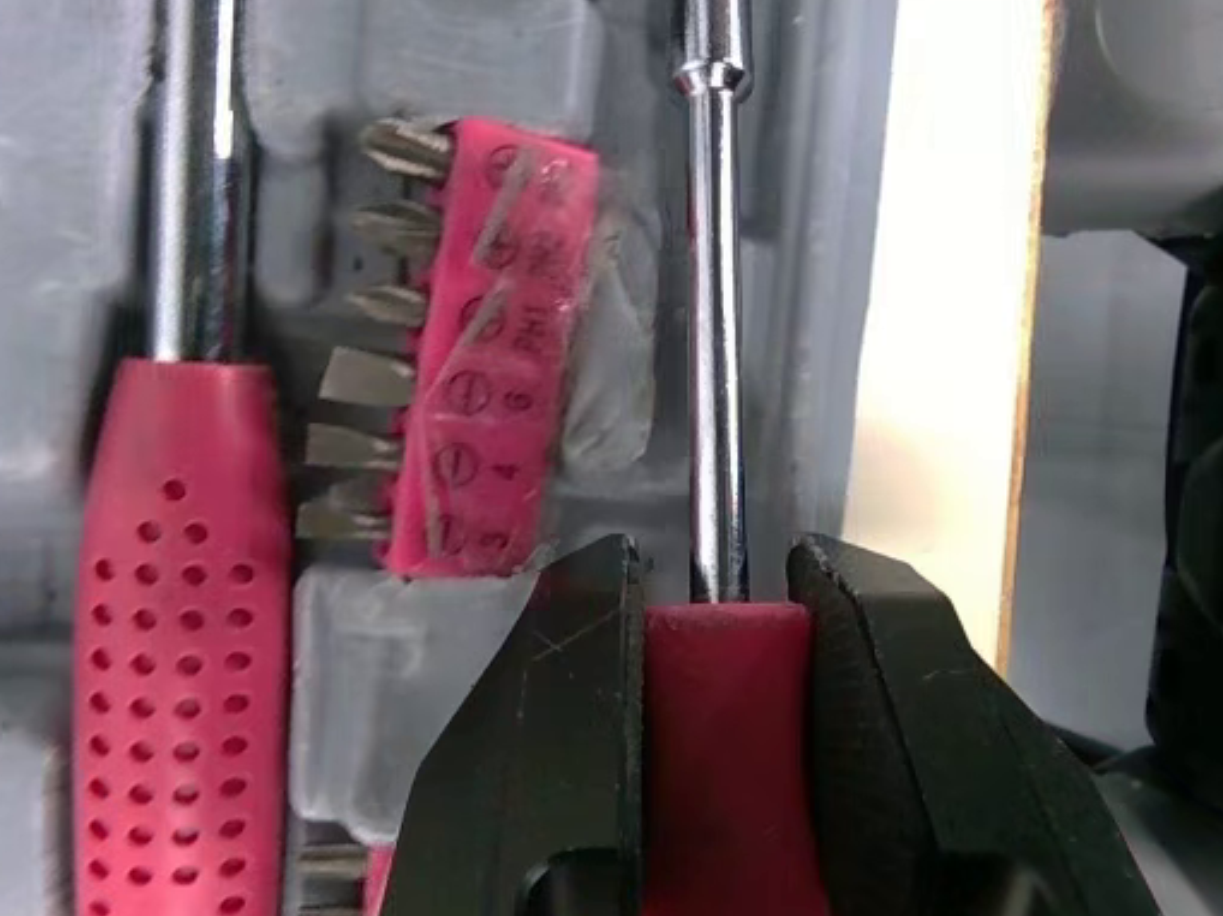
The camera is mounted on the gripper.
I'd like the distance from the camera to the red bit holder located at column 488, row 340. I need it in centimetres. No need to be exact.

Approximately 10 cm.

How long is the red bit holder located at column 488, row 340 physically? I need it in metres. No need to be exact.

About 0.05 m, I think.

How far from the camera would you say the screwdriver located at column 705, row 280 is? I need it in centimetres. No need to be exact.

It's roughly 10 cm from the lens.

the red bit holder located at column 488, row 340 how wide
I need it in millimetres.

Somewhere near 16 mm.

